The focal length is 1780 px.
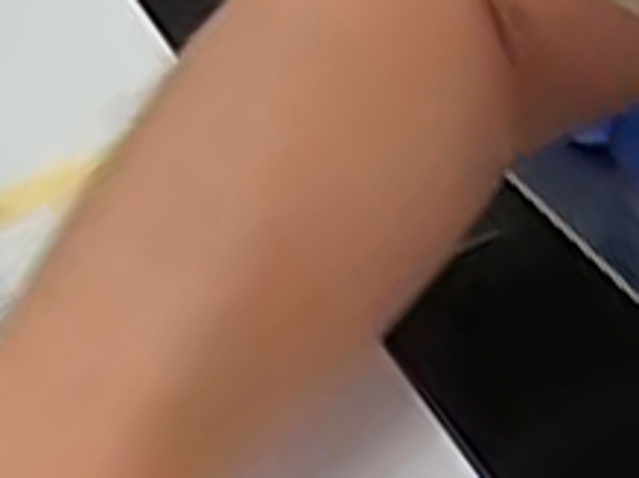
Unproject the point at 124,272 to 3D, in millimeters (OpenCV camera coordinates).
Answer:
(-33, 6, 305)

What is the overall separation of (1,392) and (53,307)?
0.071 feet

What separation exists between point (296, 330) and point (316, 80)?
1.98 inches

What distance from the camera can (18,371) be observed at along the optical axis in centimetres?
28.8

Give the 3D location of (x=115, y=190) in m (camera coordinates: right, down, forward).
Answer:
(-0.038, -0.009, 0.328)

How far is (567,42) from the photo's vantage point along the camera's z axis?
0.37 metres

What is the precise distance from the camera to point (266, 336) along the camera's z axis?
32.2cm

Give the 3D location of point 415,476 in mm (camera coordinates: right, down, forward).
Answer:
(18, 44, 338)

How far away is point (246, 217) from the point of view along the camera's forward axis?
12.79 inches

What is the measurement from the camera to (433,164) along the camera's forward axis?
36.0 cm

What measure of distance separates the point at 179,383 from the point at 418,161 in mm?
87

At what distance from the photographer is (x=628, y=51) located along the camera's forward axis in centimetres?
37.7

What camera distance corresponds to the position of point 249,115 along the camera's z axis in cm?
33.6

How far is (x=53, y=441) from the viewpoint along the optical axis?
273 mm

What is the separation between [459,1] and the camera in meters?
0.36

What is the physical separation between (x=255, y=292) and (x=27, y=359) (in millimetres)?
48
